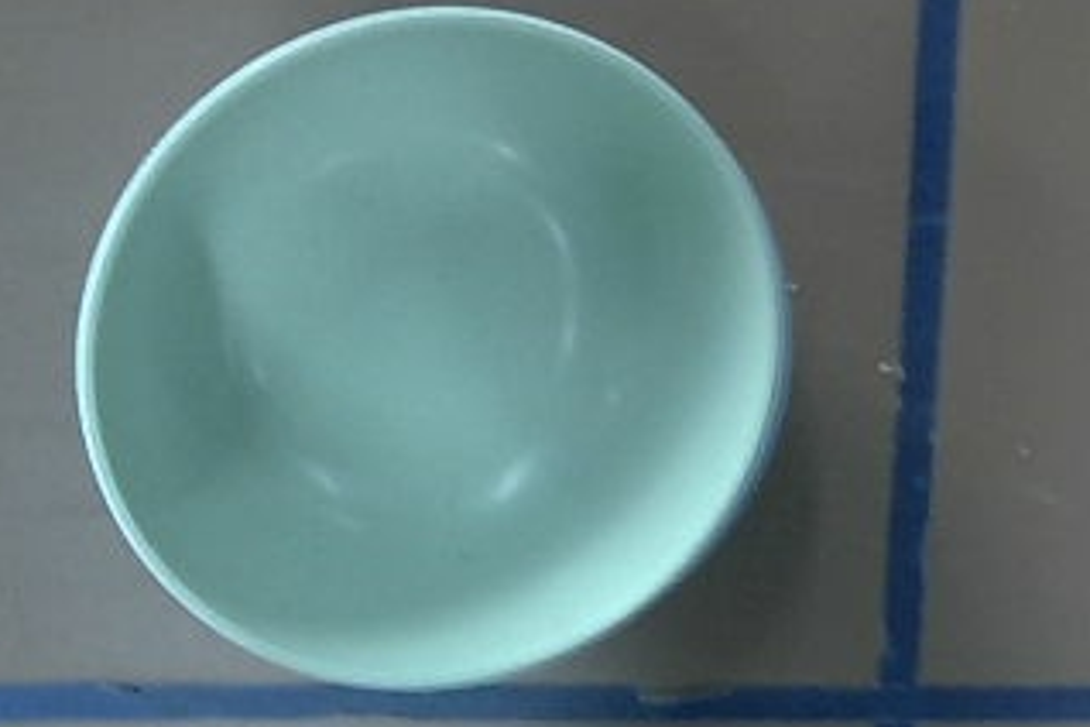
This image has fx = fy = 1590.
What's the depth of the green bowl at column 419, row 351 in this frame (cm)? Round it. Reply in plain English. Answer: Looking through the camera, the green bowl at column 419, row 351 is about 37 centimetres away.
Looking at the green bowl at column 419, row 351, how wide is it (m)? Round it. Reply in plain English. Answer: The green bowl at column 419, row 351 is approximately 0.14 metres in width.
